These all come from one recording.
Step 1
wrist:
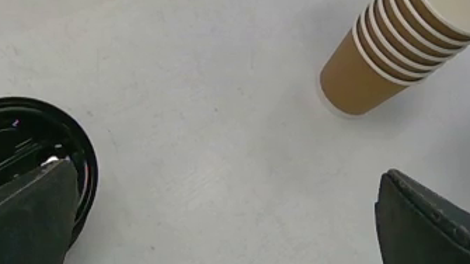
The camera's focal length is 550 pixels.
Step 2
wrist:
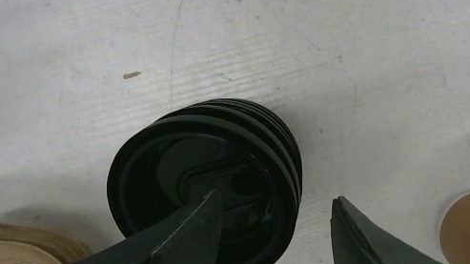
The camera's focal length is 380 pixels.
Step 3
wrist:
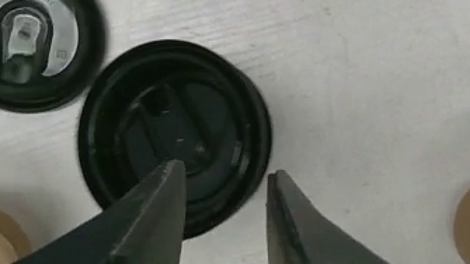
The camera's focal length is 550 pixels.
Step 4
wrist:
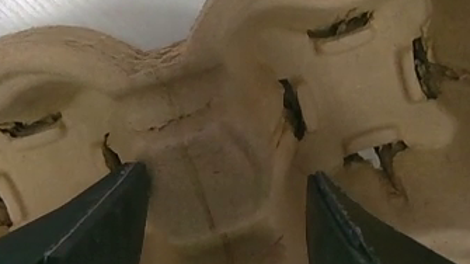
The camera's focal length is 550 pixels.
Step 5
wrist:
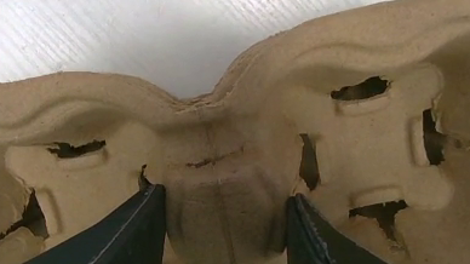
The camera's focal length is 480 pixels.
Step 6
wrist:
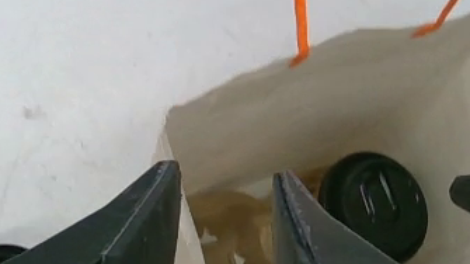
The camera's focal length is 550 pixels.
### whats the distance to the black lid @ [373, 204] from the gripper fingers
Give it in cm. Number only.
27.9

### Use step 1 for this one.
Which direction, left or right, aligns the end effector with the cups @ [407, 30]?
right

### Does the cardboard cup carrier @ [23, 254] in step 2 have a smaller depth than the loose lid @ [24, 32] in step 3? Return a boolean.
True

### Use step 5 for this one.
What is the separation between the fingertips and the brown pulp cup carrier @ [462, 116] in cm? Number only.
8.7

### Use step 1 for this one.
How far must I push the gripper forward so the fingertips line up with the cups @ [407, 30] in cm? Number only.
26.5

